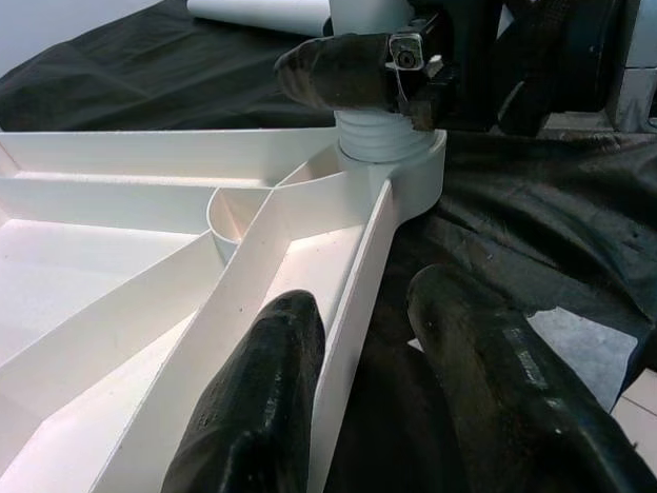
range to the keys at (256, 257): not in this picture
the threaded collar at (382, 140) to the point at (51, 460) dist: 16.8 centimetres
